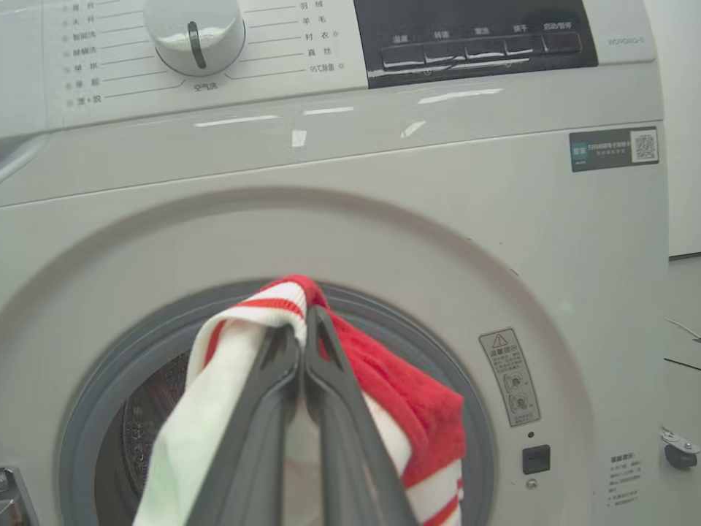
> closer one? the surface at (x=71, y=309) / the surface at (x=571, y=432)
The surface at (x=71, y=309)
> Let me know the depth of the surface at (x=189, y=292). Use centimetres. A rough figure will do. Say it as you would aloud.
Twenty-two centimetres
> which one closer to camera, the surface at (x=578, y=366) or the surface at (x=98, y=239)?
The surface at (x=98, y=239)
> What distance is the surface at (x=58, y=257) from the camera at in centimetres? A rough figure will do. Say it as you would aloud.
Nineteen centimetres
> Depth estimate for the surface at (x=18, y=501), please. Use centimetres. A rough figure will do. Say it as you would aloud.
Twenty-one centimetres
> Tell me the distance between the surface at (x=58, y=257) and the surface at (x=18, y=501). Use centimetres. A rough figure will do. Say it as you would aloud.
Nineteen centimetres
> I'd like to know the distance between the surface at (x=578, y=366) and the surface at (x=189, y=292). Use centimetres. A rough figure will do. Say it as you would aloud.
Twenty-six centimetres
